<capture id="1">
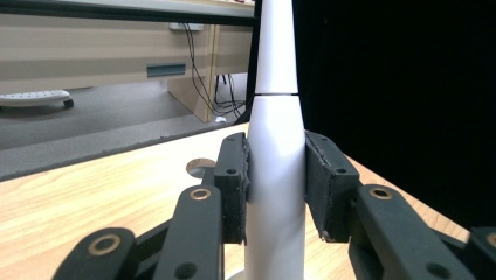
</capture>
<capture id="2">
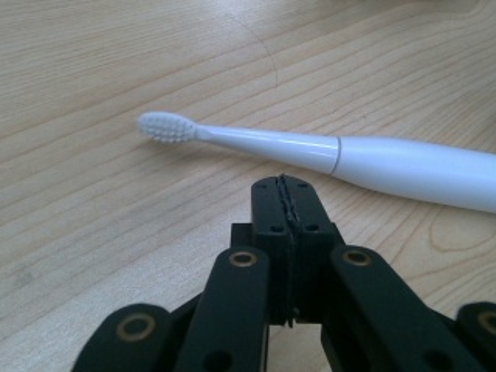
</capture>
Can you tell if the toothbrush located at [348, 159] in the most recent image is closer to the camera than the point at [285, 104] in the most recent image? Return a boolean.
True
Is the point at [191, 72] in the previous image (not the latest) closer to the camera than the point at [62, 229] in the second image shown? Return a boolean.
False
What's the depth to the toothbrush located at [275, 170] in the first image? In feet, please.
0.3 feet.
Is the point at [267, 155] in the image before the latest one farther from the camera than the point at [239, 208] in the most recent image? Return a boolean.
False
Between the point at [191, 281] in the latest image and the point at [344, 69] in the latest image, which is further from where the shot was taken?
The point at [344, 69] in the latest image.
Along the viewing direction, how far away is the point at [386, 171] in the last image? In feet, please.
0.5 feet.
